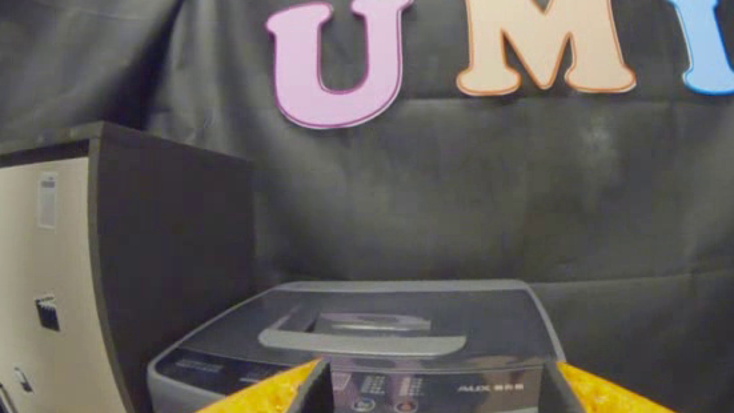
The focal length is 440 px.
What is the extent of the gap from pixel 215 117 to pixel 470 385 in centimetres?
77.1

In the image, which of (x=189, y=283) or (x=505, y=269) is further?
(x=505, y=269)

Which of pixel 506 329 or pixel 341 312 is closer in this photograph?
pixel 506 329

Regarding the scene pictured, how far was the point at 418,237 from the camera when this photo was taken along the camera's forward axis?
74.8 centimetres

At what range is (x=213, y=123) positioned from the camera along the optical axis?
2.821 ft

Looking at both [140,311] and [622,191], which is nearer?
[140,311]

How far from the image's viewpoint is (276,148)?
832 millimetres

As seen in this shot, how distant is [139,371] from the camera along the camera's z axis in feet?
1.164

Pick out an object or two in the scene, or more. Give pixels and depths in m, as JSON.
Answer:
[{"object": "pale door", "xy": [85, 287], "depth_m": 0.333}]

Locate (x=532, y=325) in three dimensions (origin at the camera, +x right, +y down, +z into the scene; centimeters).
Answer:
(16.3, 14.1, 40.5)

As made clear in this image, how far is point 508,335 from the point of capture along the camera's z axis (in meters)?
0.390

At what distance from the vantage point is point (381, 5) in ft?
2.373

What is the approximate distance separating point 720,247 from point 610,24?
0.521 metres

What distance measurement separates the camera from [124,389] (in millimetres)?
332

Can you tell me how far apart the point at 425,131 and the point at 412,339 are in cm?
45.1

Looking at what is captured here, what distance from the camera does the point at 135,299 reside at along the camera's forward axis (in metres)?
0.371

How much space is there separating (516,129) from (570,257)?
269 millimetres

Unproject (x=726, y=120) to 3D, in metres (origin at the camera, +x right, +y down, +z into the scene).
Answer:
(0.664, -0.188, 0.600)
